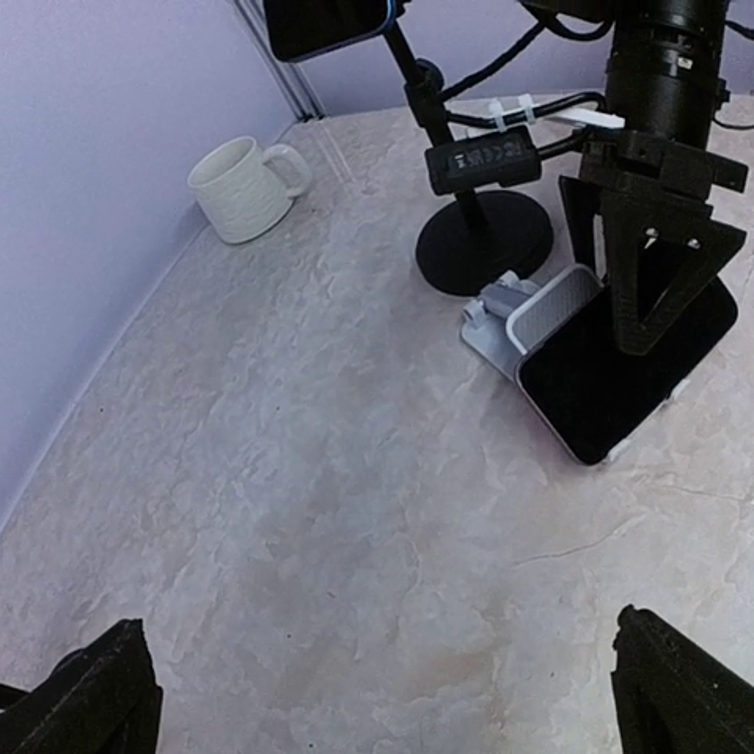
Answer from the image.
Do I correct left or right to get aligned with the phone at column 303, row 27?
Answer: Left.
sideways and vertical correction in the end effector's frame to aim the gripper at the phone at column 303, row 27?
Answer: 3.7 centimetres left; 14.0 centimetres up.
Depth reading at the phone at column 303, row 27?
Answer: Around 24.1 centimetres.
